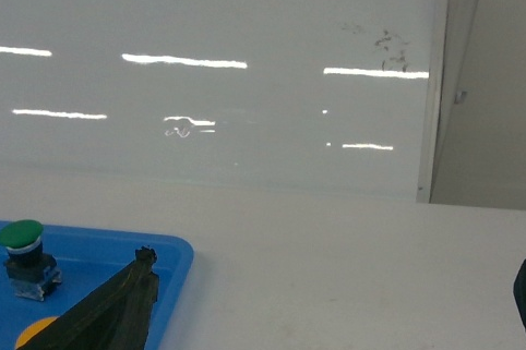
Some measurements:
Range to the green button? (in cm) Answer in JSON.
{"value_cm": 40.5}
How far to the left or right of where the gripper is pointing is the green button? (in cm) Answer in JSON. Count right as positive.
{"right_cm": -26.9}
